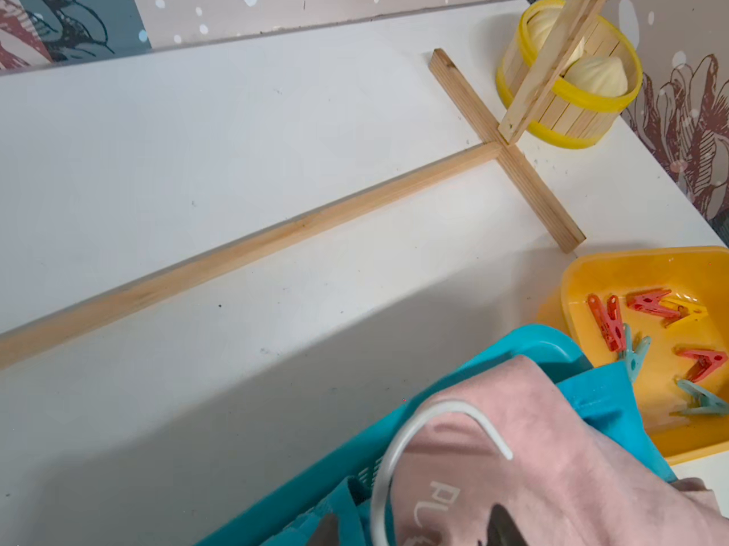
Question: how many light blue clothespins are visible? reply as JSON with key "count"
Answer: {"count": 2}

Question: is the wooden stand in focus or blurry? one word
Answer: Focused

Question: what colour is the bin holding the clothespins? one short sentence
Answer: The bin is yellow-orange.

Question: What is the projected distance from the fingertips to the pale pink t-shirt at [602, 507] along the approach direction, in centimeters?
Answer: Approx. 5.9 centimetres

